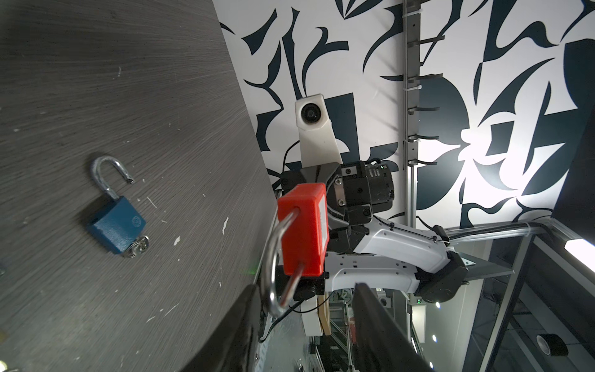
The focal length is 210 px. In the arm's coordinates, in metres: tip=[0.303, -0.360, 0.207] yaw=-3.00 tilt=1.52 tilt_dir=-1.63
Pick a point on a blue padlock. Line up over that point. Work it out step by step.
Blue padlock: at (116, 225)
Spot straight below the gripper: (274, 302)
Error right in the picture ≈ 0.003 m
Error up in the picture ≈ 0.080 m
Picture right, in the arm's axes = (cos(yaw), sin(yaw)) = (cos(-3.00), sin(-3.00)) = (-0.990, -0.141)
Picture up, in the arm's axes = (-sin(yaw), cos(yaw)) = (0.141, -0.990)
Move = error right × picture right + error up × picture up = 0.003 × (-0.990, -0.141) + 0.080 × (0.141, -0.990) = (0.008, -0.080) m
Target = tip + move = (0.303, -0.360) + (0.008, -0.080) = (0.311, -0.440) m
Distance to move = √(0.008² + (-0.080)²) = 0.080 m
Already lined up (within 0.02 m)? 0.080 ≥ 0.02, so no
